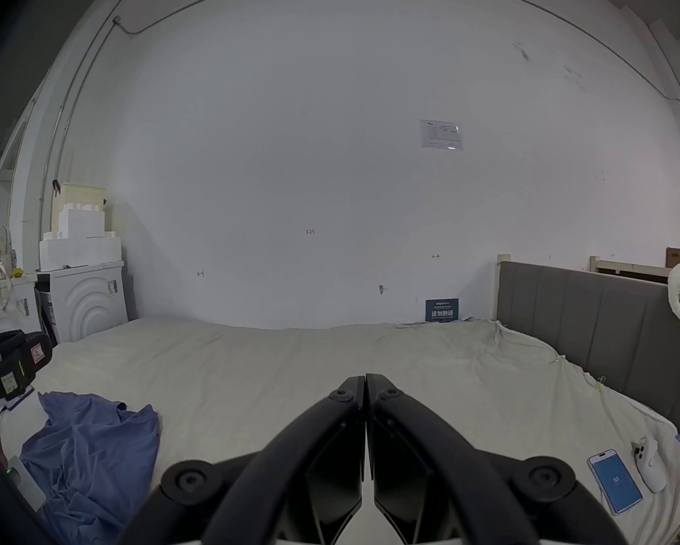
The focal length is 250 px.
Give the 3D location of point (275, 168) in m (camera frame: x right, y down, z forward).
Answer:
(-0.334, -0.522, 1.170)

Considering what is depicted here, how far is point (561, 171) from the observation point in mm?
1013

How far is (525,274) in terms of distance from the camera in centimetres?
80.4

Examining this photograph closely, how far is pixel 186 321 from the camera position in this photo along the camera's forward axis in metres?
1.23

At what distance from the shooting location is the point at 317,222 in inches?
46.52

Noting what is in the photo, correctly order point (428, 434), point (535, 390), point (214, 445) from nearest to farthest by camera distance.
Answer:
point (428, 434), point (214, 445), point (535, 390)

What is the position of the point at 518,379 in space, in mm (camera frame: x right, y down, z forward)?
(481, 300, 523)

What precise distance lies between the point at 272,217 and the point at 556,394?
4.292 feet

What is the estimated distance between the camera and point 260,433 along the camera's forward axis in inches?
17.56

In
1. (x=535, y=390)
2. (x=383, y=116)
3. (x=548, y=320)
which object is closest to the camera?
(x=535, y=390)

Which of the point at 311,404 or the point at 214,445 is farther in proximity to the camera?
the point at 311,404

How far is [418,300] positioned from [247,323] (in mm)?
894

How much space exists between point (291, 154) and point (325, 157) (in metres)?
0.18

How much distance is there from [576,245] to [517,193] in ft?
1.87

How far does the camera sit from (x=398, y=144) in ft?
3.63

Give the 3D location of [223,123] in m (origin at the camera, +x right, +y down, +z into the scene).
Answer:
(-0.687, -0.832, 1.163)

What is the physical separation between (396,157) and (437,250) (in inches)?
19.98

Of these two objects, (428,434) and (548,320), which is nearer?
(428,434)

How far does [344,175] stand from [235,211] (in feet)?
1.93

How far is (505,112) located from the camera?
39.92 inches

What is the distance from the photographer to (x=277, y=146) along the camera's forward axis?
1156mm

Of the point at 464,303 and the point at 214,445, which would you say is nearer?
the point at 214,445

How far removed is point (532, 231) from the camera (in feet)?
3.55
